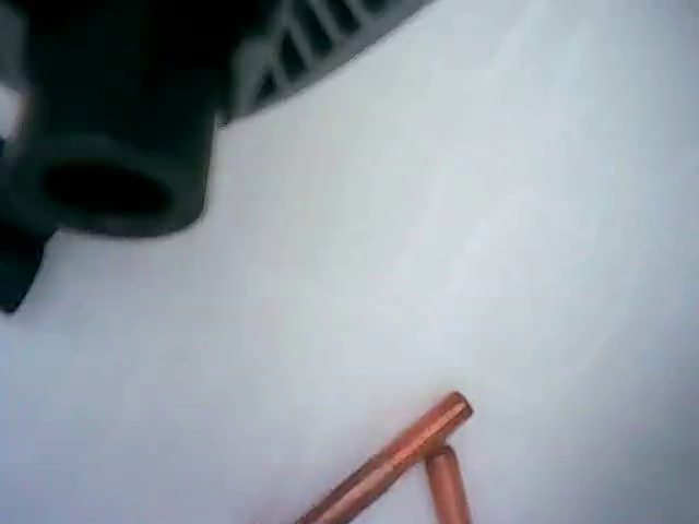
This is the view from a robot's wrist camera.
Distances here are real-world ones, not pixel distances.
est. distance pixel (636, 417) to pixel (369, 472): 0.13 m
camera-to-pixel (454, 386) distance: 0.25 m
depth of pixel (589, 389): 0.24 m
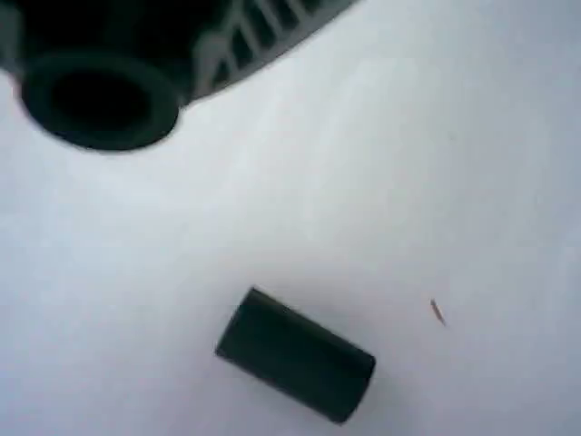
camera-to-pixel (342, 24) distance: 0.24 m
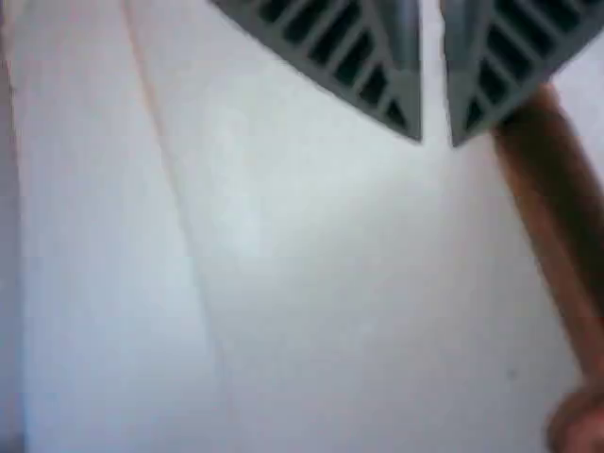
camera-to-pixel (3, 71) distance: 0.11 m
